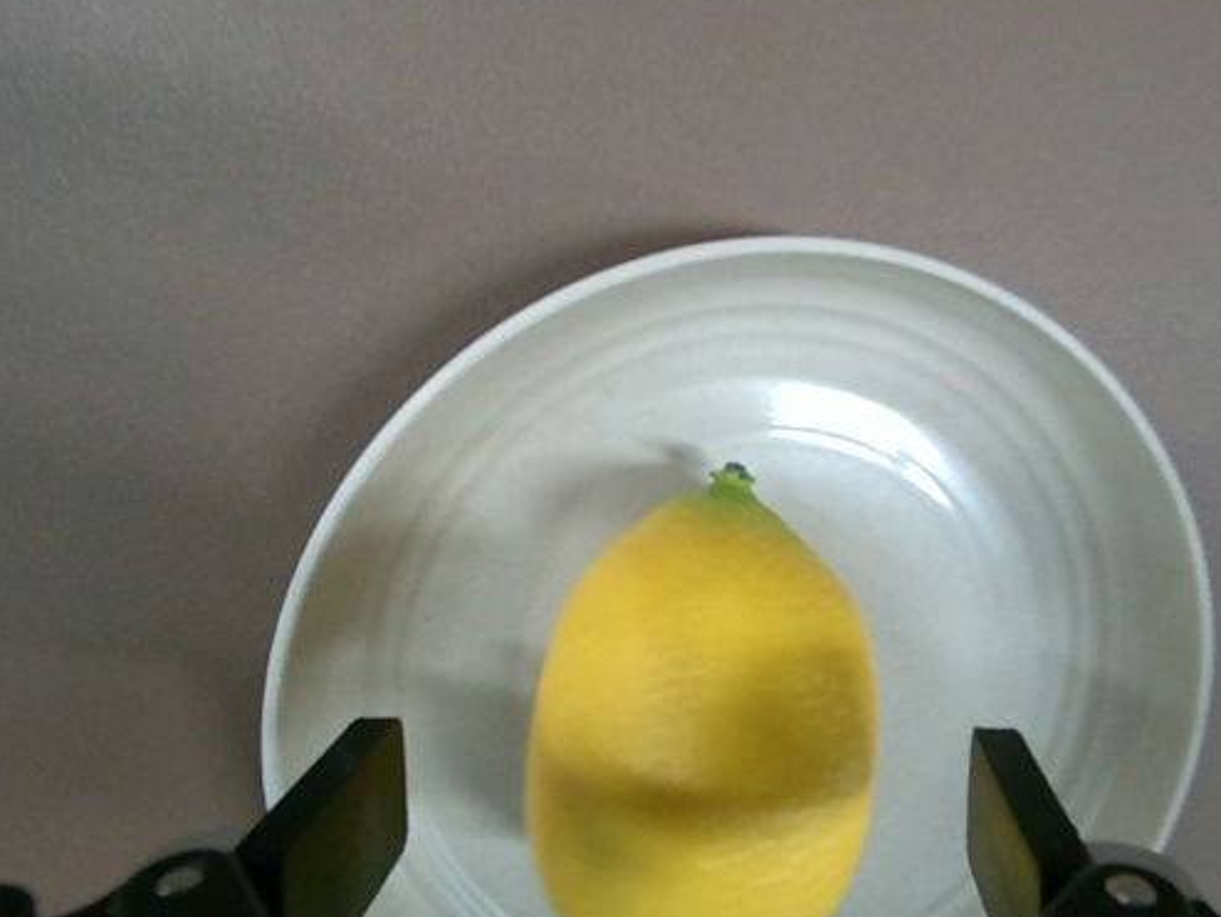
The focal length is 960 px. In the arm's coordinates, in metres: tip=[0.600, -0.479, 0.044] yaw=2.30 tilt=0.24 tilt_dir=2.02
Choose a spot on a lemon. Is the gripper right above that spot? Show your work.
Lemon: pixel (705, 715)
Spot straight below the gripper: (689, 773)
Error right in the image ≈ 0.001 m
Error up in the image ≈ 0.016 m
Image right, in the arm's axes = (cos(yaw), sin(yaw)) = (cos(2.30), sin(2.30)) = (-0.666, 0.746)
Image up, in the arm's axes = (-sin(yaw), cos(yaw)) = (-0.746, -0.666)
Move = error right × image right + error up × image up = 0.001 × (-0.666, 0.746) + 0.016 × (-0.746, -0.666) = (-0.013, -0.010) m
New position = tip + move = (0.600, -0.479) + (-0.013, -0.010) = (0.587, -0.489) m
Length of the move = √((-0.013)² + (-0.010)²) = 0.016 m
Lined up (within 0.02 m)? 0.016 < 0.02, so yes
